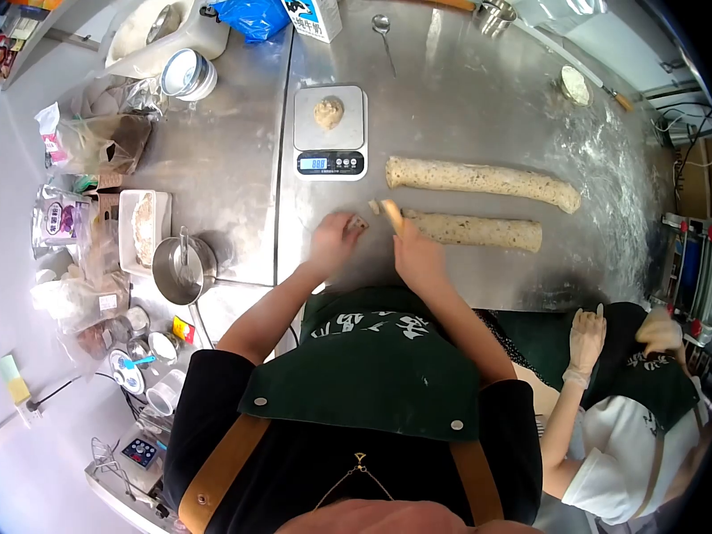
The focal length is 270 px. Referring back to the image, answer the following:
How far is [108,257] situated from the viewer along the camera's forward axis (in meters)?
0.57

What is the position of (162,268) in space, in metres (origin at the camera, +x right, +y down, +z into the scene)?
(-0.464, 0.002, 0.539)

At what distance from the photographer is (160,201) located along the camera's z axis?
19.95 inches

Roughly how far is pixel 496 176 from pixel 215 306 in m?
0.71

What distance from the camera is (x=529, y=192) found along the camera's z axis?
0.48m

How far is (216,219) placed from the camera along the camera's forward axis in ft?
1.86

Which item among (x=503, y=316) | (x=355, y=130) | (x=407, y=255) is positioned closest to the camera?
(x=407, y=255)

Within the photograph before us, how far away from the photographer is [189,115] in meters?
0.50

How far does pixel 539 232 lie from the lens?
490 mm

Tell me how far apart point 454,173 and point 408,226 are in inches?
6.81

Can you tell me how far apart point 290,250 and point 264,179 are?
0.538ft

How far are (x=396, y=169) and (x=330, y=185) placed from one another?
0.14 meters

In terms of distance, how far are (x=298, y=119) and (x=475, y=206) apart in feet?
1.35

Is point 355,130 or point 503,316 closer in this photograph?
point 355,130

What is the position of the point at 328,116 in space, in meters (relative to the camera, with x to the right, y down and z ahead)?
(-0.044, -0.272, 0.438)

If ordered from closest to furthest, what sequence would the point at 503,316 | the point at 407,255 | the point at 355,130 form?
the point at 407,255 < the point at 355,130 < the point at 503,316

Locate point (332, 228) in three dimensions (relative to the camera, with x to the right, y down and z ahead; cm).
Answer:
(-4.2, -6.9, 48.5)

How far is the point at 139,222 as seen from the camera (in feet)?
1.74

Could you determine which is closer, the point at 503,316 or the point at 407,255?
the point at 407,255

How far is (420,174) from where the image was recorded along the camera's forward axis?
1.596 feet

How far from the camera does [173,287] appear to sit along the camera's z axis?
0.56 m

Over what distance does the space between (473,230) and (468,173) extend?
0.367 ft
